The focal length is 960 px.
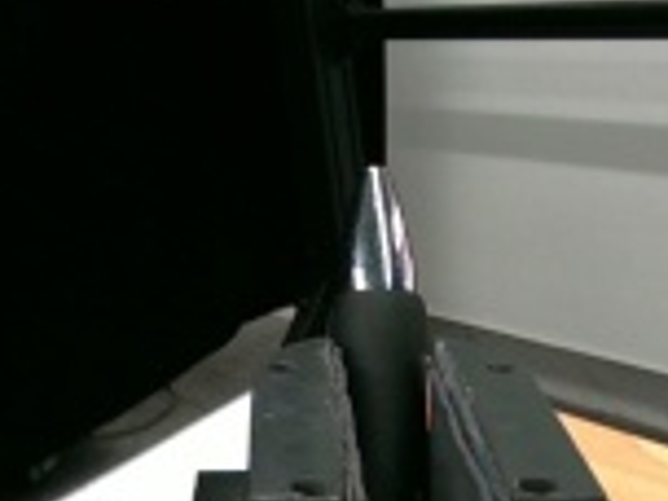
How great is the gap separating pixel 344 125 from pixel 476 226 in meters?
0.354

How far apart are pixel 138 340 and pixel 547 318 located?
0.697 m

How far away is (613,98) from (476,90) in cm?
23.7

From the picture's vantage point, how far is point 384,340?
0.315ft

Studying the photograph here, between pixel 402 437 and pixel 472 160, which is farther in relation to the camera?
pixel 472 160

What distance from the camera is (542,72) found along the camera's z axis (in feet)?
5.020

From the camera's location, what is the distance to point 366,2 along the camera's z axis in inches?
59.93

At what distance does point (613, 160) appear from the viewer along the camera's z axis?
58.79 inches

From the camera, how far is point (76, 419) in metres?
1.370

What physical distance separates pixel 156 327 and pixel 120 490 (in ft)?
3.242

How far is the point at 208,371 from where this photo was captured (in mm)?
1910

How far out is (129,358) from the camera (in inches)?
56.06

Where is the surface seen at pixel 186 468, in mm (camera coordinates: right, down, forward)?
(-78, 115, 492)

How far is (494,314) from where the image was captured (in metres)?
1.726

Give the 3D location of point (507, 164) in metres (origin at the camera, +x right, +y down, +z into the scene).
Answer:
(0.285, -0.137, 1.617)
